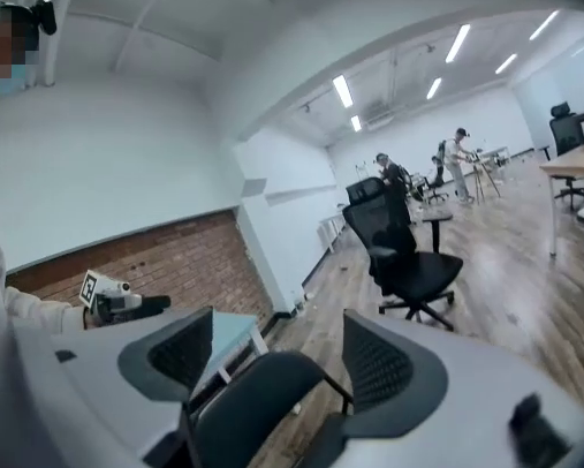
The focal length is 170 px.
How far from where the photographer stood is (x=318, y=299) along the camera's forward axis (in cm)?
218.8

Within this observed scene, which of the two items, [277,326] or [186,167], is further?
[277,326]

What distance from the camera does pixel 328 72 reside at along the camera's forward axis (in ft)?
3.839

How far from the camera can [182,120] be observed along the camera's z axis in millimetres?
1394

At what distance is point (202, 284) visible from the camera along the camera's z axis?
1.382m

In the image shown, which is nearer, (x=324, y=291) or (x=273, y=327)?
(x=273, y=327)

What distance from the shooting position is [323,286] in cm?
247.6

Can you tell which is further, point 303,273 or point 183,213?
point 303,273

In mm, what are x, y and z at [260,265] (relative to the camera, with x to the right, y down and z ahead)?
(-349, 362, 1930)

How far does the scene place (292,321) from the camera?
190.7cm

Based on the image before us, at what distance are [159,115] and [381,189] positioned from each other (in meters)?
2.154

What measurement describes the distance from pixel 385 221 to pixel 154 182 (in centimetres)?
186.2

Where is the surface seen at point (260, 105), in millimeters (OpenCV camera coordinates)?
(-287, -1282, 1461)

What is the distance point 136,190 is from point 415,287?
77.77 inches

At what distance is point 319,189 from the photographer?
15.149ft

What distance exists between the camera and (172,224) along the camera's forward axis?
4.172 feet

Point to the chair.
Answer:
(249, 410)

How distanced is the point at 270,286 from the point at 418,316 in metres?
1.493
